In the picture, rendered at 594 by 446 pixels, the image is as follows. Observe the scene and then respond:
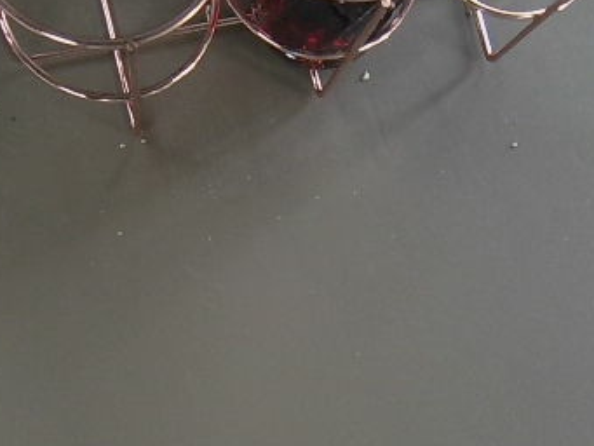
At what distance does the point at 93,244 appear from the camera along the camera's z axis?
0.37 metres

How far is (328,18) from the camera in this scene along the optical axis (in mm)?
347

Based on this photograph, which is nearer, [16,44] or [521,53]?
[16,44]

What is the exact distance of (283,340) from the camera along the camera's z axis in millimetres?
380

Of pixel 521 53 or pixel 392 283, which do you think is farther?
pixel 521 53

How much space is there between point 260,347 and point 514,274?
132mm

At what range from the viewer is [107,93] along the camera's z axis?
1.233 feet

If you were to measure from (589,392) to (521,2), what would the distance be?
200mm

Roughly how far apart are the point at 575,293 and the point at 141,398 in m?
0.22

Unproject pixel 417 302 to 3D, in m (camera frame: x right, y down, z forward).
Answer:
(0.059, 0.039, 0.394)

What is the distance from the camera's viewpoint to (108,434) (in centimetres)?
36.1

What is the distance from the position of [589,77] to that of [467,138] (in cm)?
7.4

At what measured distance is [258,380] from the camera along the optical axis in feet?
1.23

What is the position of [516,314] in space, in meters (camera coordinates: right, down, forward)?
(0.109, 0.045, 0.402)

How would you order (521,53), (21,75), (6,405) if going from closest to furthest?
(6,405), (21,75), (521,53)

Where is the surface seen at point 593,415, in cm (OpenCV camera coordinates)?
(14.8, 9.6, 40.1)

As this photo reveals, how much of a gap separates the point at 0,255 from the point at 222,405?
0.12 meters

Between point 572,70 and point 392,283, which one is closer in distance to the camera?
point 392,283

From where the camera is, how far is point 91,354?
36.5 centimetres

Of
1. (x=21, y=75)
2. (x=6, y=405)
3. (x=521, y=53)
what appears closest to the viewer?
(x=6, y=405)

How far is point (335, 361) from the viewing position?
1.257 ft

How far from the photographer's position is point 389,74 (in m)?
0.41

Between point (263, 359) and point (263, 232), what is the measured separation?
6.0 cm
